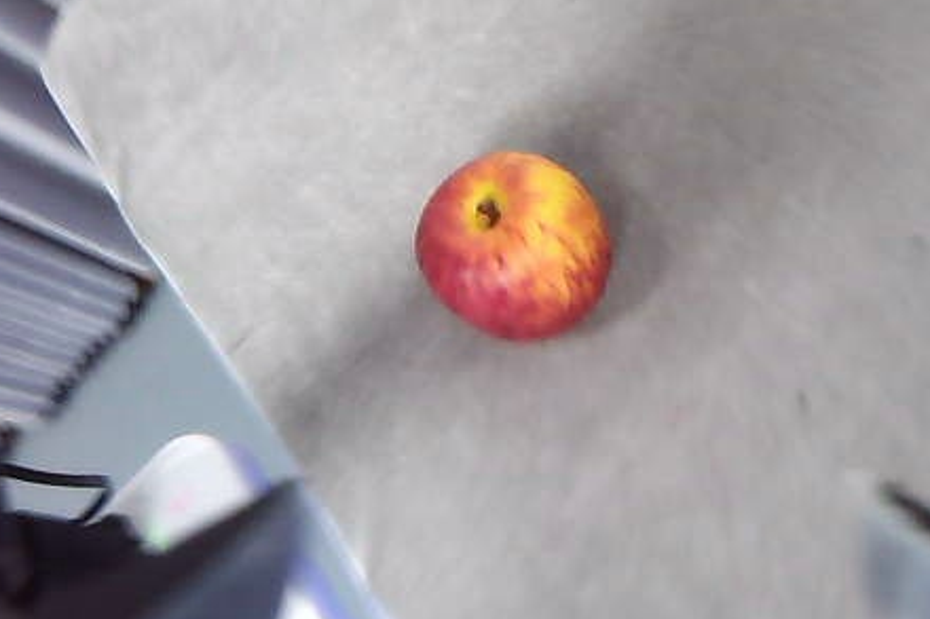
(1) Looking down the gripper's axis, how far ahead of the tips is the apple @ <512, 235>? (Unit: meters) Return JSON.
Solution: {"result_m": 0.235}
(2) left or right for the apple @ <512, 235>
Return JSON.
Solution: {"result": "left"}
